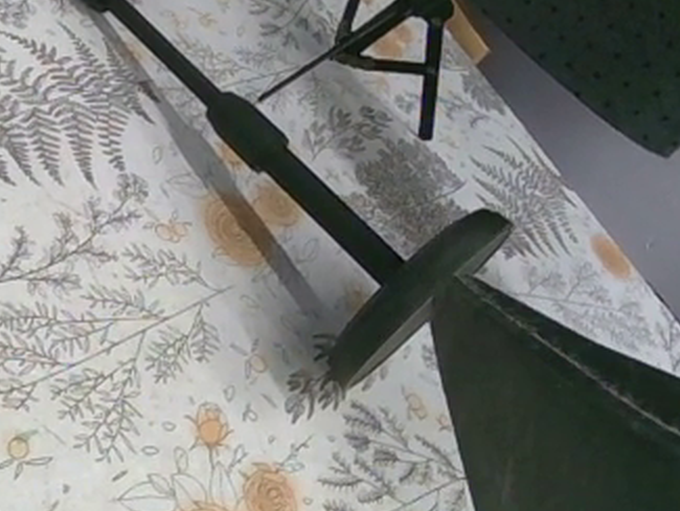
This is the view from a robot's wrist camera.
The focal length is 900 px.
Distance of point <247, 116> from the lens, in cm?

45.6 cm.

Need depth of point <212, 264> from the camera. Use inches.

17.5 in.

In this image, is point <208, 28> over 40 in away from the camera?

No.

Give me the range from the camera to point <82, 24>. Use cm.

47.9 cm.

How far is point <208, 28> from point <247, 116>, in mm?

130 mm.

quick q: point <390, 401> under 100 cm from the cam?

Yes.

